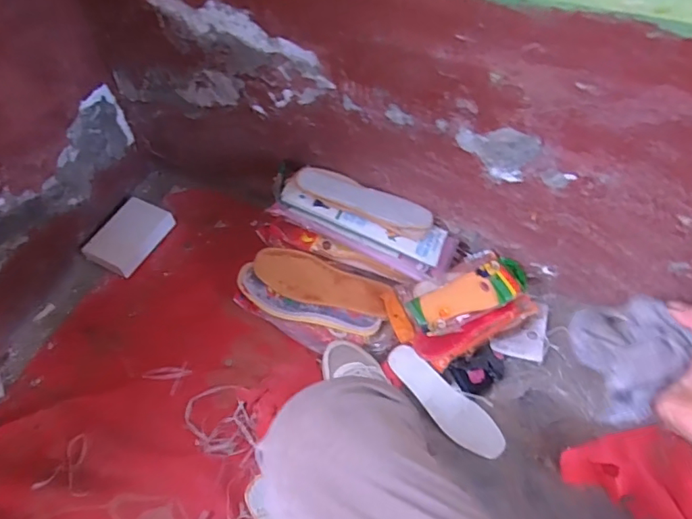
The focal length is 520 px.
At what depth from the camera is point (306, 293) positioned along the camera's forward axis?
0.87 metres

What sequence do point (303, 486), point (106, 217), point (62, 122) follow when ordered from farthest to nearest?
point (106, 217) > point (62, 122) > point (303, 486)

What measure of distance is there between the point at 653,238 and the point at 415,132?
0.38 meters

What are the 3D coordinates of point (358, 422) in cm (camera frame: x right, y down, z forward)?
(0.9, 11.1, 35.2)

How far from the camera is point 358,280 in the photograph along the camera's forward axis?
86.7 centimetres

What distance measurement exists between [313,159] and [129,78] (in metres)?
0.37

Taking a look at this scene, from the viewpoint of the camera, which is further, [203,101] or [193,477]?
[203,101]

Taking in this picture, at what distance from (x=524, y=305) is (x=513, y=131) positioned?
1.025 feet

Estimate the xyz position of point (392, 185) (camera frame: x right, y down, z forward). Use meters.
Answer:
(0.079, -0.126, 0.877)

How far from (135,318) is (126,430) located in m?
0.21

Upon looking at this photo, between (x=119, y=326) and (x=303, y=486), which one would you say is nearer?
(x=303, y=486)

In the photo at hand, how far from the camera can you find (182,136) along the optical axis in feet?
3.39

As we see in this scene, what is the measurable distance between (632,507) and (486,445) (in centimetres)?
20.9

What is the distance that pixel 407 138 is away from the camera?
789mm

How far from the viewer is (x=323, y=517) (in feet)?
1.06

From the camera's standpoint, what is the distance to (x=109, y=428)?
2.726 feet

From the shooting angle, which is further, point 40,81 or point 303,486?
point 40,81

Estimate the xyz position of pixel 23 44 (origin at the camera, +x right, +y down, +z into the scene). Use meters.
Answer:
(-0.484, -0.323, 0.776)

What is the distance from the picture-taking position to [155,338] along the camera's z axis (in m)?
0.93

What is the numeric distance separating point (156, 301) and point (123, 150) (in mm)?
322

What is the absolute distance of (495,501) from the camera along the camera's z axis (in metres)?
0.75

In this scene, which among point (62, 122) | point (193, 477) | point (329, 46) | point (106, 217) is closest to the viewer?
point (329, 46)

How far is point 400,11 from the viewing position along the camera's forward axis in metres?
0.63
